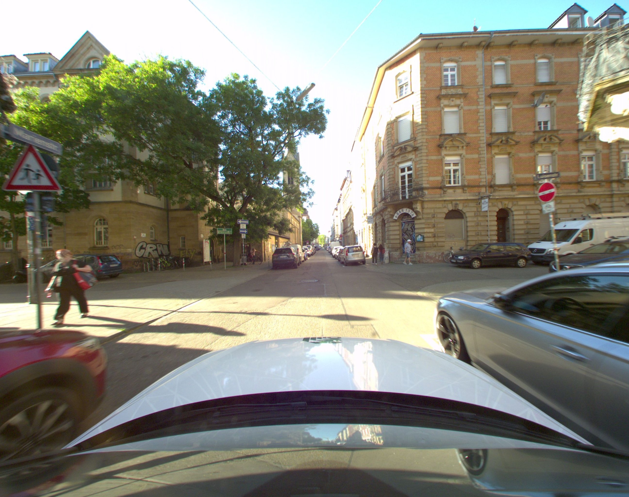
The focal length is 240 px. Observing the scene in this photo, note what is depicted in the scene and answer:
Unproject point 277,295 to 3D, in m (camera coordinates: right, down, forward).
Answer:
(-1.29, 1.50, 7.40)

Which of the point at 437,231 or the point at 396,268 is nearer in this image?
the point at 396,268

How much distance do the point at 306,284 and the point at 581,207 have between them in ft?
68.2

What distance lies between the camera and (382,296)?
6.87 meters

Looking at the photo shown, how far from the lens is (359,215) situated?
118 ft

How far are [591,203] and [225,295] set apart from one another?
80.4 feet

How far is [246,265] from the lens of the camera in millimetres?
20089

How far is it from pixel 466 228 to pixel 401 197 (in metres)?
5.14

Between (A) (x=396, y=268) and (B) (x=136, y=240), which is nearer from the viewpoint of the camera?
(A) (x=396, y=268)

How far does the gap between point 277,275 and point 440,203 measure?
40.8 feet

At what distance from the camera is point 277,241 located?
36.5m

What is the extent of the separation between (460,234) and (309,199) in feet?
43.9

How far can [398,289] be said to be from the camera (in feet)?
26.7

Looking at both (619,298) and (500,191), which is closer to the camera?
(619,298)

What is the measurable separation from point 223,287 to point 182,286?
210 cm

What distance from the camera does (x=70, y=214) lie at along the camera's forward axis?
17187 millimetres

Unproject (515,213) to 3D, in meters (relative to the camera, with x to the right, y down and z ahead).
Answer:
(14.01, -2.33, 16.81)

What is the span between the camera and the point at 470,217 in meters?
16.7

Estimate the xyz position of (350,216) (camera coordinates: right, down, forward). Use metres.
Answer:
(6.02, -5.80, 44.57)

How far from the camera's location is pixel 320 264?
21.3 metres

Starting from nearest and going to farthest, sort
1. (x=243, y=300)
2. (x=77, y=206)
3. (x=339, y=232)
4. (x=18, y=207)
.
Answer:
1. (x=243, y=300)
2. (x=18, y=207)
3. (x=77, y=206)
4. (x=339, y=232)

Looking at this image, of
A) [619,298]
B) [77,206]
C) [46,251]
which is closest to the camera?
[619,298]

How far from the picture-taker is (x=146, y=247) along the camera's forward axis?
18.7 m
